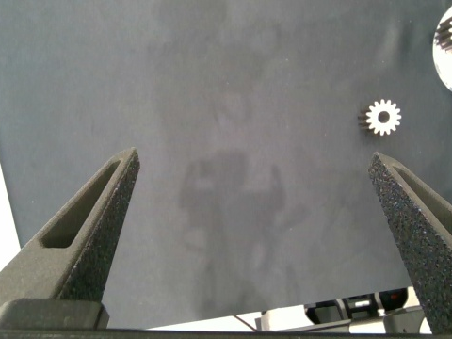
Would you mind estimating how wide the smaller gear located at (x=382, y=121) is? 4.1 cm
